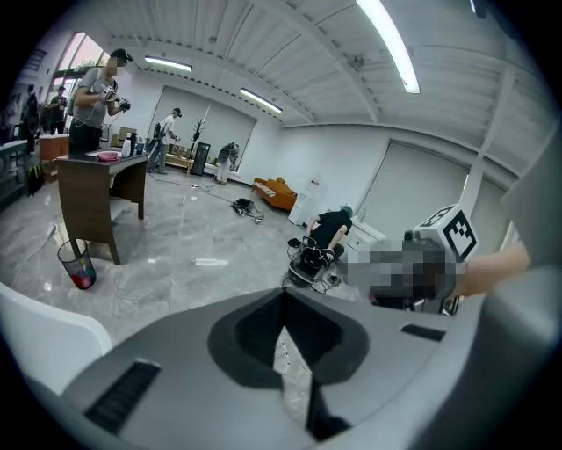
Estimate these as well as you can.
How far is the spot at [348, 121] located from the spot at [198, 241] in meters? No need to be exact.
3.6 meters
The spot at [169, 175] to the spot at [302, 231], how far in meters? No need to be exact.
3.7 meters
Going by depth from the camera, is the spot at [203, 117] the nearer one relative to the spot at [169, 175]? Yes or no?
No
